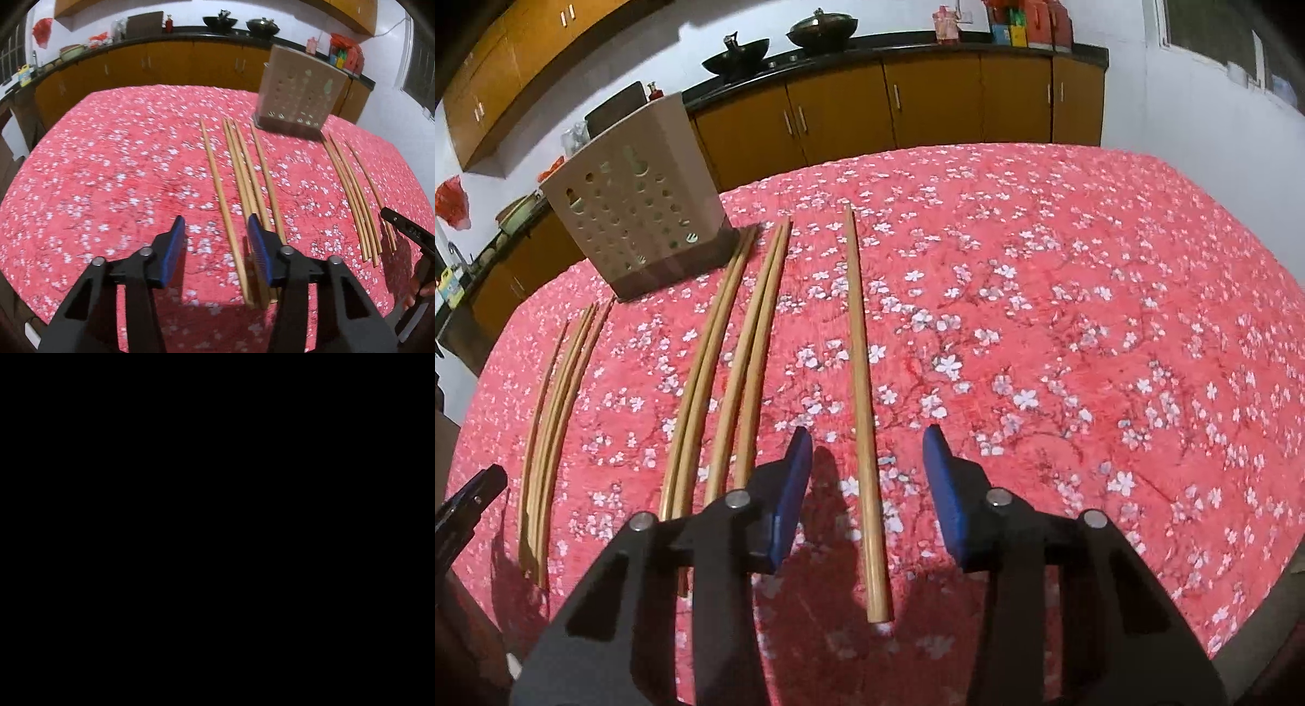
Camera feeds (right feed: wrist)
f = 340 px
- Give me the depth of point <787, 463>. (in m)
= 0.095
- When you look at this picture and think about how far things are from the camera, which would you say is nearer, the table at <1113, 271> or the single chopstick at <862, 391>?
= single chopstick
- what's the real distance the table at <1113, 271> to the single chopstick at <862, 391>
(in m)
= 0.179
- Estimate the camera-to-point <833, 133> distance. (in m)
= 1.116
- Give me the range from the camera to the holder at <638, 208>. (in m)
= 0.187
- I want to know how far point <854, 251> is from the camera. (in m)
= 0.216
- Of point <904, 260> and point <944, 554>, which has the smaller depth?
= point <944, 554>
